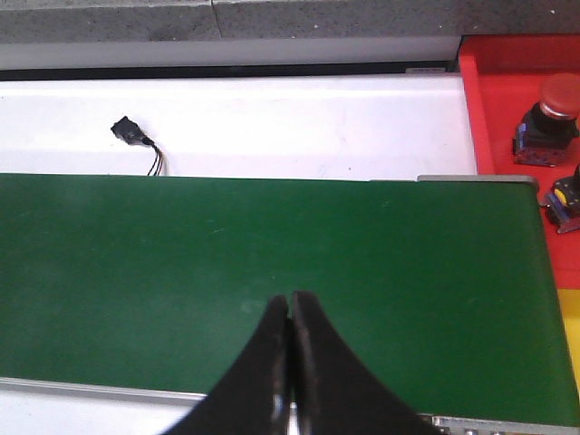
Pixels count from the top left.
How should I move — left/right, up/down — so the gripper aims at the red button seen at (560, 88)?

19.2 cm to the right, 3.9 cm up

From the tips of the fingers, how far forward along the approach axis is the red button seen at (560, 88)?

about 22.6 cm

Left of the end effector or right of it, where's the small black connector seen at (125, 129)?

left

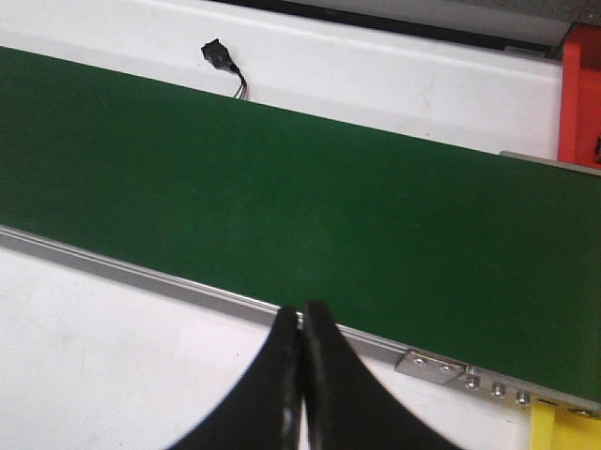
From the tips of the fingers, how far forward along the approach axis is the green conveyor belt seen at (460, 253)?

about 16.1 cm

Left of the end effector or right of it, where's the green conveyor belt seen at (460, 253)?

right

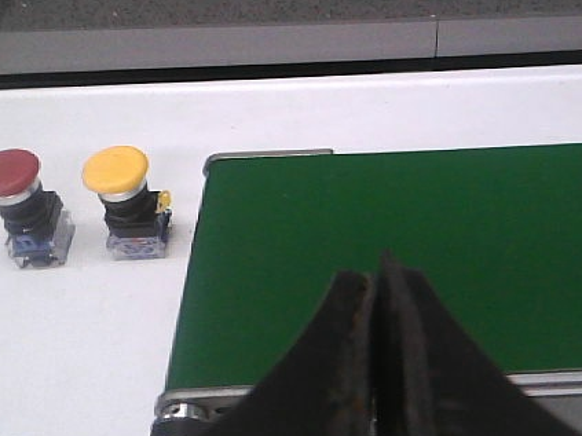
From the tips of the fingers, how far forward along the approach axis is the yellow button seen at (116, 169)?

about 28.0 cm

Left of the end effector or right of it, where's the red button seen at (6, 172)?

left

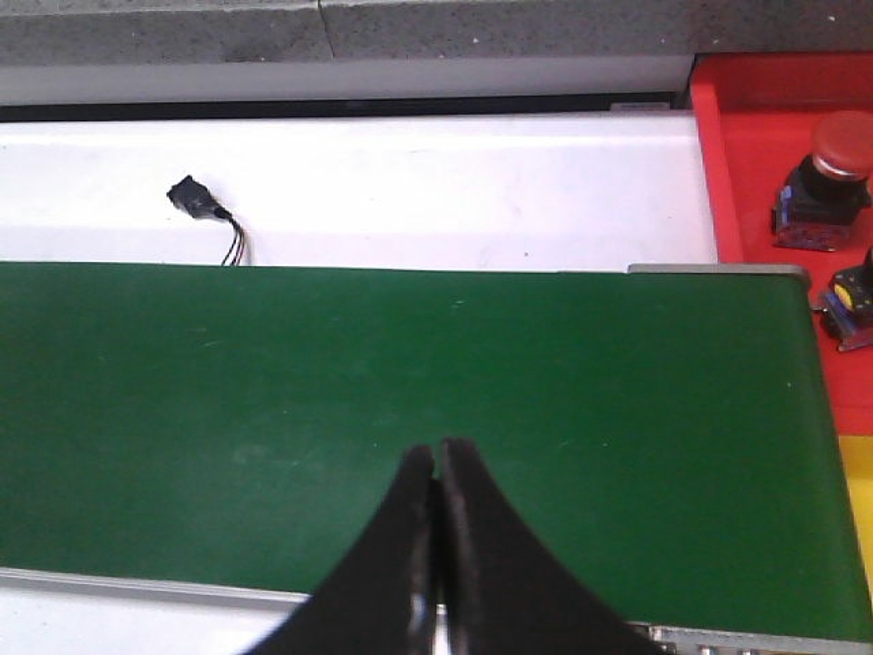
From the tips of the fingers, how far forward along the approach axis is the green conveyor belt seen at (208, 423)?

about 15.6 cm

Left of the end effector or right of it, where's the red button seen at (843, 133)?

right

